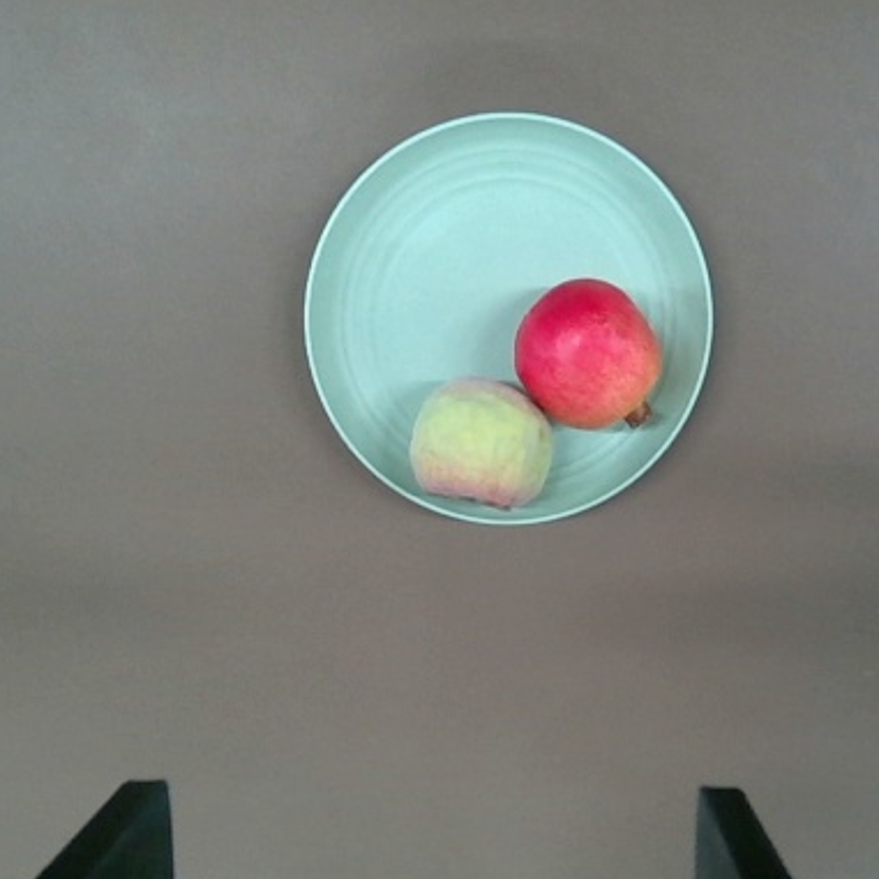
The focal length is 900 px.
Is the fruit at column 591, row 356 narrow enough for gripper fingers that max out at 4 cm? (yes/no)
Answer:
no
Which way, up or down in the image, would the fruit at column 591, row 356 have to slide to end up at the green plate at column 487, row 211?
Answer:
up
Which way does the fruit at column 591, row 356 need to move, left or right, to be horizontally centred in the photo?
Answer:
left
